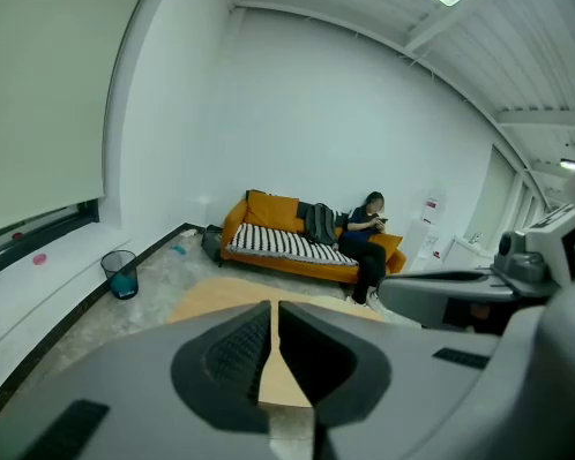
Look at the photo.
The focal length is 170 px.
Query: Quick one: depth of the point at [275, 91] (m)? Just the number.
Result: 1.48
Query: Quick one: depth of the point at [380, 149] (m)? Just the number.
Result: 1.74
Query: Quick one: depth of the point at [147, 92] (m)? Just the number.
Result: 0.71
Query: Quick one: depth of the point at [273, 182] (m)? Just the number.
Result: 1.82
